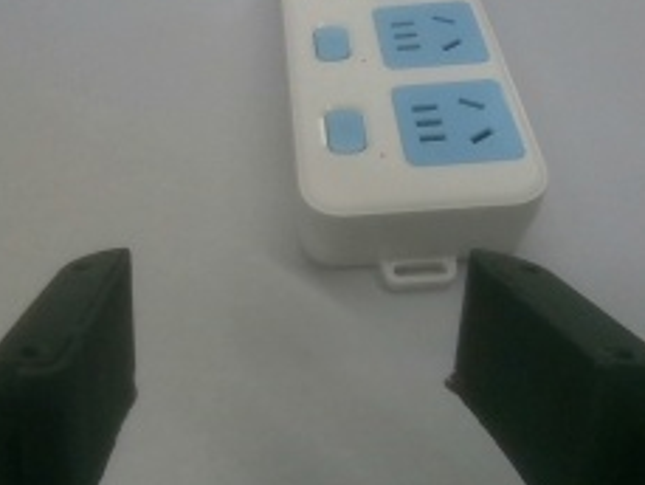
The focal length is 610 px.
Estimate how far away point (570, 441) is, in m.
0.073
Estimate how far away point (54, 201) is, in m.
0.221
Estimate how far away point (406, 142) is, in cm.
18.2
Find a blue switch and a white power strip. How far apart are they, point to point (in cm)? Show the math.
Blue switch: pixel (342, 119), depth ≈ 19.0 cm
White power strip: pixel (418, 150), depth ≈ 18.0 cm
Gap across the image ≈ 2.4 cm
Depth gap = 19.0 − 18.0 = 1.0 cm
Total distance = √(gap across the image² + depth gap²) = √(2.4² + 1.0²) = 2.6 cm
